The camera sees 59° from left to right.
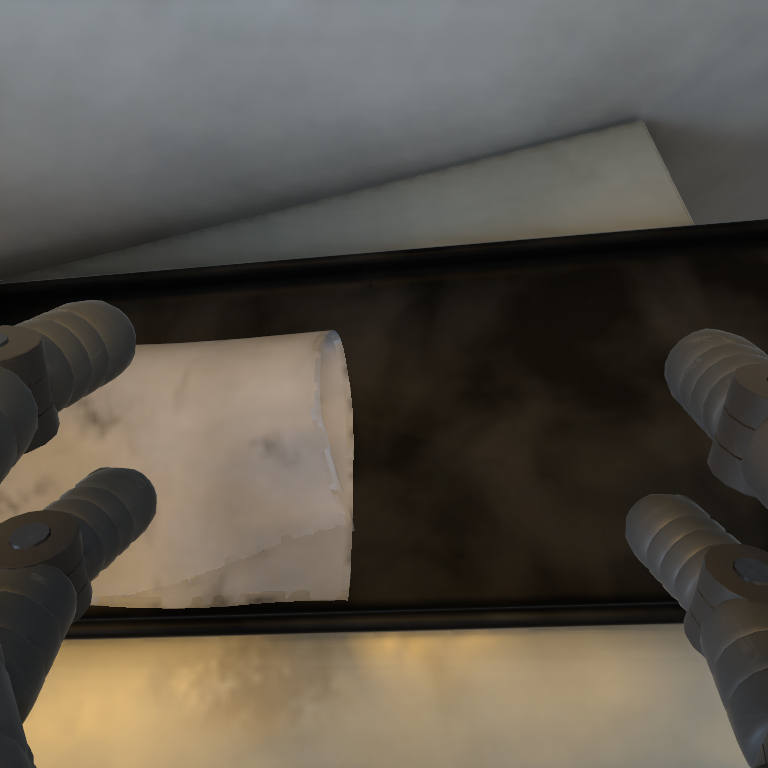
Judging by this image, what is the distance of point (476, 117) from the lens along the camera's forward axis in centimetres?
24.4

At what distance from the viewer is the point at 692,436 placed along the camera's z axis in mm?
204

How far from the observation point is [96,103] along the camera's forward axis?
20.6 cm

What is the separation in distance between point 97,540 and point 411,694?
10.6cm

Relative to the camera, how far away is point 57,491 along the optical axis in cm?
21.1

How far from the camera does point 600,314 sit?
0.733 ft

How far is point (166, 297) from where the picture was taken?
0.808 ft

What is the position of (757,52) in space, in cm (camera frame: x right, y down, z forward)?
(13.5, -12.0, 24.3)

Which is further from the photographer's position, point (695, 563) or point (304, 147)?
point (304, 147)

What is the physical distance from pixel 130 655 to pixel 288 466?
0.074 metres

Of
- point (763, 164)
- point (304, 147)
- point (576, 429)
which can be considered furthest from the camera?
point (763, 164)

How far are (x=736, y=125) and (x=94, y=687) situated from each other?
1.026 feet

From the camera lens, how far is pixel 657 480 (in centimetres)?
20.0

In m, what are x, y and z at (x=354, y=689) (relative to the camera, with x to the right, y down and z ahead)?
(-0.008, 0.087, 0.192)

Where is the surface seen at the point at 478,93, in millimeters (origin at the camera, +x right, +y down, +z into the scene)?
(33, -101, 234)

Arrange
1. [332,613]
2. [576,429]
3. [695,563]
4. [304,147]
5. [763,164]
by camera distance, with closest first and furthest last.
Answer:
[695,563]
[332,613]
[576,429]
[304,147]
[763,164]

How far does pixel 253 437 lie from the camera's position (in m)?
0.205

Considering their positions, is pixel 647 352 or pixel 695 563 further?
pixel 647 352

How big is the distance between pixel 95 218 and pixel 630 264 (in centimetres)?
19.2

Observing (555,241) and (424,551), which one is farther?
(555,241)

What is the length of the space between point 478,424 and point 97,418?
124mm

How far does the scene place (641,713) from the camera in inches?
7.13

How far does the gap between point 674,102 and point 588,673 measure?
20.8 centimetres
